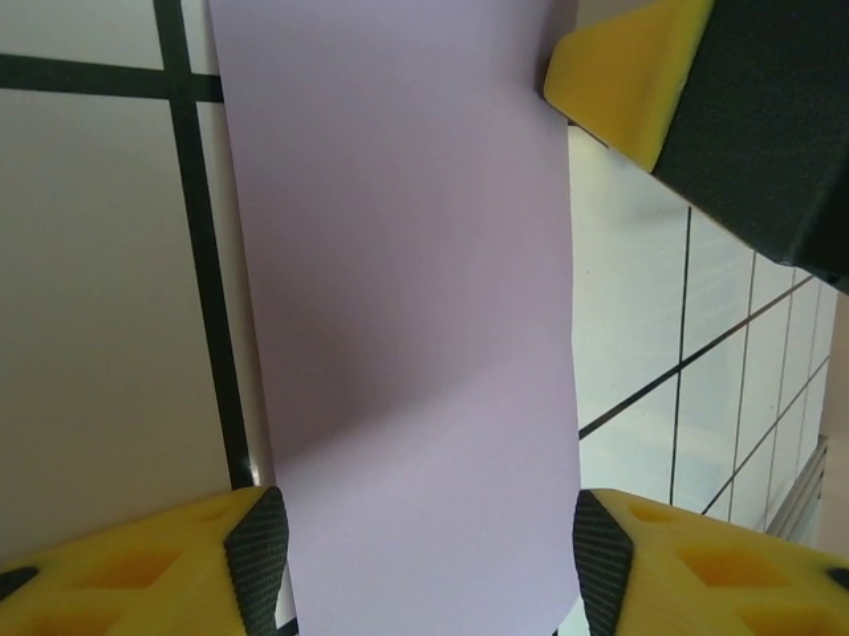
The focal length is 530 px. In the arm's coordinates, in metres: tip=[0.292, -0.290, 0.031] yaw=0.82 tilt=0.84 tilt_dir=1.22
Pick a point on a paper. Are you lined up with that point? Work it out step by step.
Paper: at (399, 293)
Spot straight below the gripper: (351, 472)
Error right in the image ≈ 0.013 m
Error up in the image ≈ 0.036 m
Image right, in the arm's axes = (cos(yaw), sin(yaw)) = (cos(0.82), sin(0.82)) = (0.682, 0.731)
Image up, in the arm's axes = (-sin(yaw), cos(yaw)) = (-0.731, 0.682)
Move = error right · image right + error up · image up = 0.013 · (0.682, 0.731) + 0.036 · (-0.731, 0.682) = (-0.017, 0.034) m
Goal = tip + move = (0.292, -0.290) + (-0.017, 0.034) = (0.275, -0.256) m
Length of the move = √((-0.017)² + 0.034²) = 0.038 m
Lined up (within 0.02 m)? 0.038 ≥ 0.02, so no
